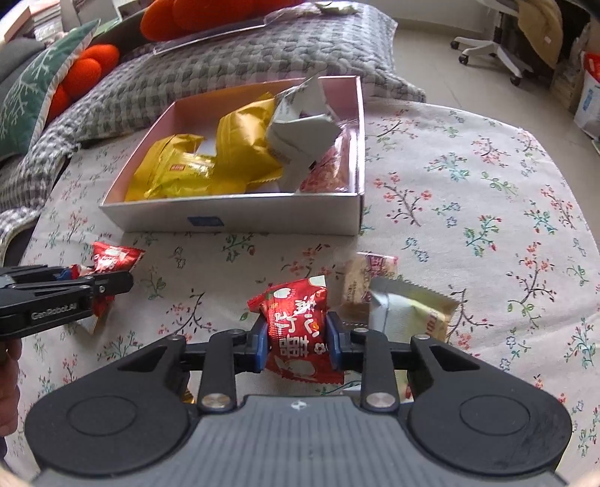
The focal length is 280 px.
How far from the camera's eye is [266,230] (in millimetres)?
225

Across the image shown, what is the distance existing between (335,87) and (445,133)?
140 mm

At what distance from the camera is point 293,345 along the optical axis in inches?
4.61

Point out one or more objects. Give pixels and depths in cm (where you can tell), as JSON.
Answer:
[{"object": "box", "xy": [263, 217], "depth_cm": 20.9}, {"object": "silver-cream packet", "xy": [408, 310], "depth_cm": 14.9}, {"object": "beige bar packet", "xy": [367, 284], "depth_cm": 17.2}, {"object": "office chair", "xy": [495, 45]}]

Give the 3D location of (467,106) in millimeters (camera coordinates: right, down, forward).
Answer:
(674, -588, 839)

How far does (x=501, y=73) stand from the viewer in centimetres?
100.8

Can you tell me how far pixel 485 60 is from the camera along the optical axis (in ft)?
3.60

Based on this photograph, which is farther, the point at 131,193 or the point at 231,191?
the point at 131,193

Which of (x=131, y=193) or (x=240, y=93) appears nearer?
(x=131, y=193)

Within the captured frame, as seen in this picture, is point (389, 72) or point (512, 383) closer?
point (512, 383)

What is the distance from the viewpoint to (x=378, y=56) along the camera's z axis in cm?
31.4

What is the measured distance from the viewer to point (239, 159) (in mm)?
201

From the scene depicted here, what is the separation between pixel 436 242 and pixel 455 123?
19.3 centimetres

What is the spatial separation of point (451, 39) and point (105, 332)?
7.705 feet

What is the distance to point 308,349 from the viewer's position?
4.61 inches

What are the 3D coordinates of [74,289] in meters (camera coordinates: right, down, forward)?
(-0.133, 0.021, 0.127)

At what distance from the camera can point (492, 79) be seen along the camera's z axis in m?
0.97

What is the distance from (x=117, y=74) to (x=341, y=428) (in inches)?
31.72
